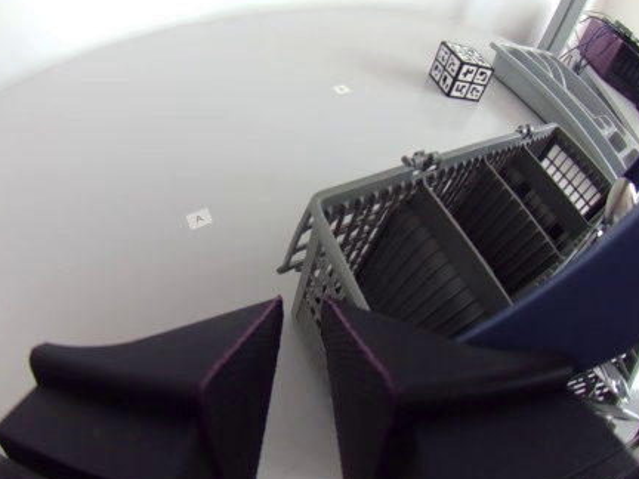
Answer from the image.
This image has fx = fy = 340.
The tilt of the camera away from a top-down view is 33 deg.
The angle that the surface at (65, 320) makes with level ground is 0 deg.
